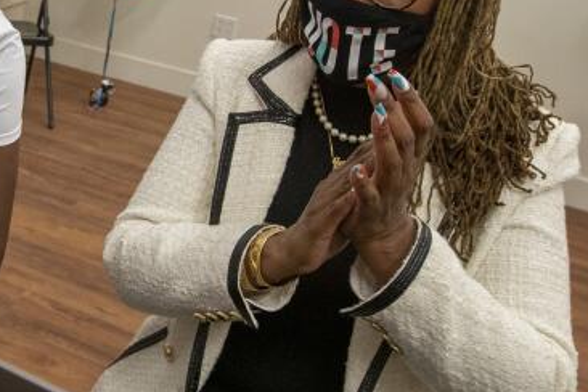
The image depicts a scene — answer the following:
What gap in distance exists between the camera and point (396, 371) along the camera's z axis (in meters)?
1.03

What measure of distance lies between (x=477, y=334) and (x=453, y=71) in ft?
1.13

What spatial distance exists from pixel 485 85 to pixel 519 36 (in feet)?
9.39

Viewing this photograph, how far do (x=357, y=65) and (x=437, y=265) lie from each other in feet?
0.93

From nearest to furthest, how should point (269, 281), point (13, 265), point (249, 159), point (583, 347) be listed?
point (269, 281)
point (249, 159)
point (13, 265)
point (583, 347)

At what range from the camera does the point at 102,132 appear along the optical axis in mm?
3532

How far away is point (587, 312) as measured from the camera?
308 cm

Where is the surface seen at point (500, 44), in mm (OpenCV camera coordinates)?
(925, -703, 3738)

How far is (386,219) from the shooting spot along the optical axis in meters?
0.86

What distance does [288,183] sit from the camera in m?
1.07

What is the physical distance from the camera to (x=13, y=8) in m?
3.72

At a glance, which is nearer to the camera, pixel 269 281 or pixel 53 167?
pixel 269 281

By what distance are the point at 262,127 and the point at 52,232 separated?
69.6 inches

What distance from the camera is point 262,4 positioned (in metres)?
3.97

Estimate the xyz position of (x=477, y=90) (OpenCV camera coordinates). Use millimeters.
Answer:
(233, -139, 1059)

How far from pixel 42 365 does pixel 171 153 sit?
3.82ft

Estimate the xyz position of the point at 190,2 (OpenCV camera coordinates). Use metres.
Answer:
(-0.55, -1.03, 4.06)

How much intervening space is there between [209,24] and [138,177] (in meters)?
1.24

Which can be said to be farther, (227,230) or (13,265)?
(13,265)

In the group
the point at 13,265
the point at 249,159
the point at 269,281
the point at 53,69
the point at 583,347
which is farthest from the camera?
the point at 53,69

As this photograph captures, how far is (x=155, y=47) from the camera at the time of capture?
418 centimetres

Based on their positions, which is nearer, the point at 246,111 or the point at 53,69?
the point at 246,111

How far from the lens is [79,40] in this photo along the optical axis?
4245 millimetres
